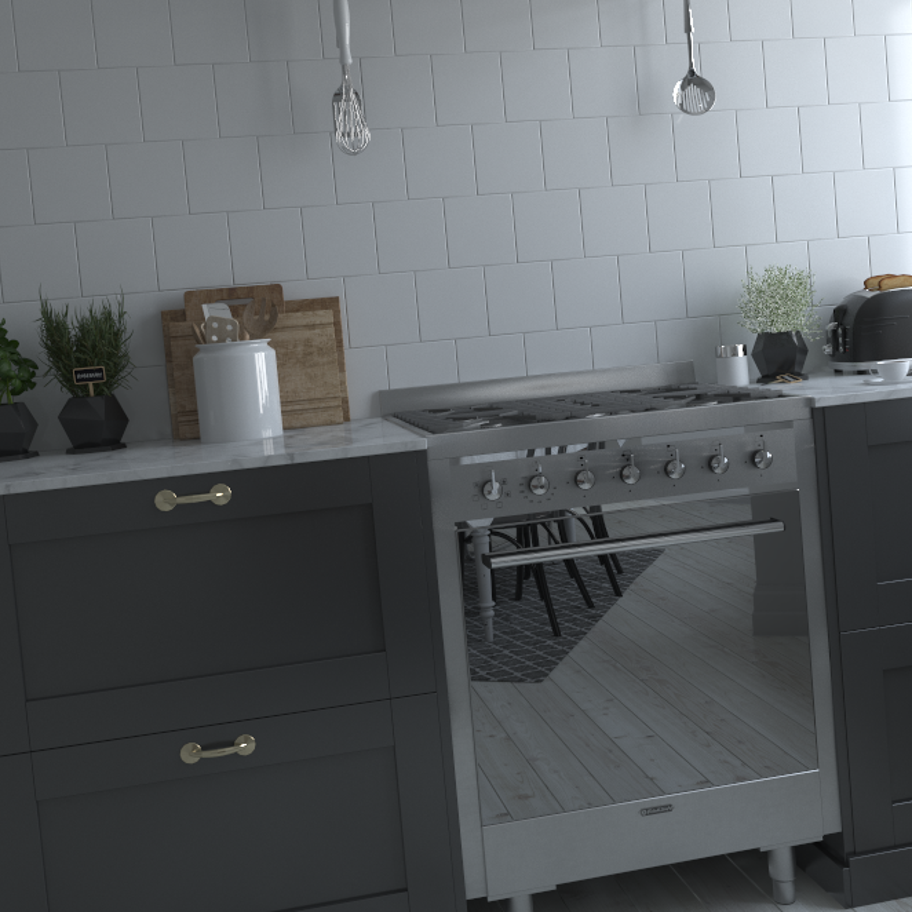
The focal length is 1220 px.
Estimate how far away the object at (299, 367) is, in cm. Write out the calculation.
Edge pixels: (165, 361), (345, 361)
Actual size ≈ 40.9 cm
Size in pixels = 345 − 165 = 180 px
Depth = focal length × actual size / size in pixels = 1220 × 40.9 / 180 = 277.2 cm
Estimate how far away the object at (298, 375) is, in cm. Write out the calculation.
Edge pixels: (167, 376), (344, 360)
Actual size ≈ 39.9 cm
Size in pixels = √((344 − 167)² + (376 − 360)²) = 178 px
Depth = focal length × actual size / size in pixels = 1220 × 39.9 / 178 = 273.5 cm
